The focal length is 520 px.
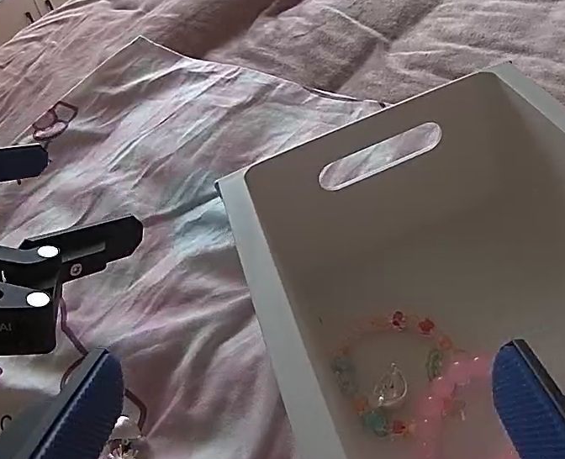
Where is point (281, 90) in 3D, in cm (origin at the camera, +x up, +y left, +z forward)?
(13.3, 0.2, 48.3)

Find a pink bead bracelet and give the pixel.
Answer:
(458, 447)

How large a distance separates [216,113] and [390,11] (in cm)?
26.7

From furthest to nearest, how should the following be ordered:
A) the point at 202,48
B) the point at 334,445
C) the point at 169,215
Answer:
the point at 202,48, the point at 169,215, the point at 334,445

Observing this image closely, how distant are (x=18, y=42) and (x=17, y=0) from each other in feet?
2.06

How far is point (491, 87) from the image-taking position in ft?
0.91

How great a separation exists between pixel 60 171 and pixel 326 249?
0.30 m

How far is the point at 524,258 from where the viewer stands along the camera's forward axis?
297 mm

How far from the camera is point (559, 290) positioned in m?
0.27

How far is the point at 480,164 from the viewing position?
314 mm

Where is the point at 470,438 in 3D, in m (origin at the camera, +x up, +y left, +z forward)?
(-0.107, -0.094, 0.235)

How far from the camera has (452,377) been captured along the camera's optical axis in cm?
25.9

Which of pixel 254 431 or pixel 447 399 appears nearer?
pixel 447 399

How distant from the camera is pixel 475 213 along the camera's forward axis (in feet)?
1.09

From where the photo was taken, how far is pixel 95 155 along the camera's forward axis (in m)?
0.48

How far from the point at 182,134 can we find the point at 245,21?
0.824 feet

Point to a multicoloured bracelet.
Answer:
(378, 371)

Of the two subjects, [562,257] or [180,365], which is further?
[180,365]

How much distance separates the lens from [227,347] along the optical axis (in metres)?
0.32
